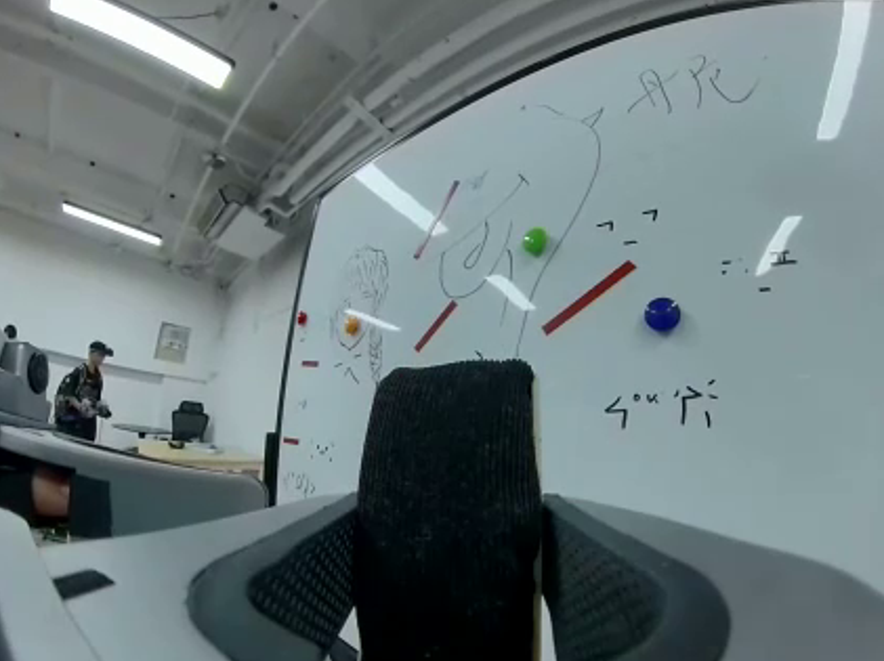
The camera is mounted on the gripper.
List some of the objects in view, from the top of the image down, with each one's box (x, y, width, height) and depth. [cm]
- fluorescent ceiling light: [355, 164, 92, 71]; 59.1 cm
- blue round magnet: [645, 298, 35, 36]; 23.4 cm
- framed picture: [155, 323, 36, 40]; 380.3 cm
- black office chair: [170, 401, 40, 42]; 356.8 cm

